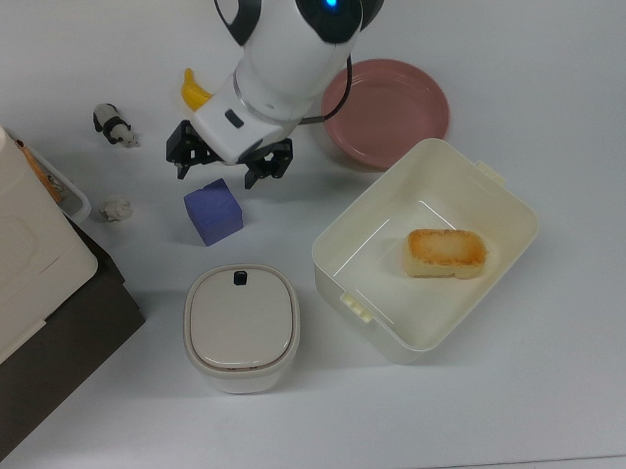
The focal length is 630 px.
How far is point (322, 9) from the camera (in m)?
0.537
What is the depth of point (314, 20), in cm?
53.3
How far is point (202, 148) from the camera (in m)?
0.766
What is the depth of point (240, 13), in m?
0.585
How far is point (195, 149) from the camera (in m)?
0.763
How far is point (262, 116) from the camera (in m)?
0.630
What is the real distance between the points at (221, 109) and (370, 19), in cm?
18.6
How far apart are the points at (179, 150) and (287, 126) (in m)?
0.157
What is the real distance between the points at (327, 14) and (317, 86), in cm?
7.4
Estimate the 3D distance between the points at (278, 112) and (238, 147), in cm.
5.3
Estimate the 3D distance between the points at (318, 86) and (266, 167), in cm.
23.4
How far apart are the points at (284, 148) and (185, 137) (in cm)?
12.3
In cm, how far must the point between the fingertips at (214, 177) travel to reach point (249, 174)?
4.7
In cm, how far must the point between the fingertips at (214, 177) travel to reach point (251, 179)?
4.9
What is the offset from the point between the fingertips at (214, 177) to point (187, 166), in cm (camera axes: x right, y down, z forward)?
-2.6, -1.0, -5.5
